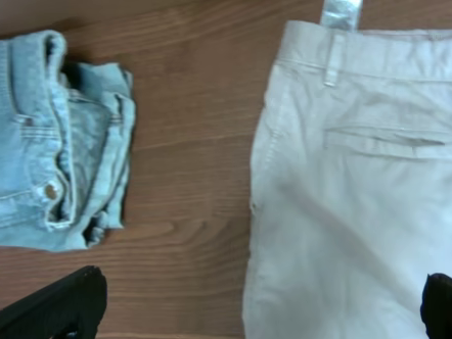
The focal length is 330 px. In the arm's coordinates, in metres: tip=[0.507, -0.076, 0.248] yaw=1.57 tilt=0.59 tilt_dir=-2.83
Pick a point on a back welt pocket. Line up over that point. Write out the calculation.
Back welt pocket: pixel (402, 143)
Spot straight below the gripper: (313, 226)
Offset right in the image ~ 0.088 m
Offset up in the image ~ 0.083 m
Image right, in the arm's axes = (cos(yaw), sin(yaw)) = (cos(1.57), sin(1.57)) = (0.001, 1.000)
Image up, in the arm's axes = (-sin(yaw), cos(yaw)) = (-1.000, 0.001)
Move = offset right * image right + offset up * image up = 0.088 * (0.001, 1.000) + 0.083 * (-1.000, 0.001) = (-0.083, 0.088) m
New position = tip + move = (0.507, -0.076) + (-0.083, 0.088) = (0.424, 0.012) m
Length of the move = sqrt((-0.083)**2 + 0.088**2) = 0.121 m
Lined up already (within 0.02 m)? 0.121 >= 0.02, so no
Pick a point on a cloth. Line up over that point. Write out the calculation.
Cloth: pixel (36, 112)
Spot straight below the gripper: (313, 226)
Offset right in the image ~ -0.310 m
Offset up in the image ~ 0.122 m
Image right, in the arm's axes = (cos(yaw), sin(yaw)) = (cos(1.57), sin(1.57)) = (0.001, 1.000)
Image up, in the arm's axes = (-sin(yaw), cos(yaw)) = (-1.000, 0.001)
Move = offset right * image right + offset up * image up = -0.310 * (0.001, 1.000) + 0.122 * (-1.000, 0.001) = (-0.122, -0.310) m
New position = tip + move = (0.507, -0.076) + (-0.122, -0.310) = (0.385, -0.386) m
Length of the move = sqrt((-0.122)**2 + (-0.310)**2) = 0.333 m
Lined up already (within 0.02 m)? 0.333 >= 0.02, so no
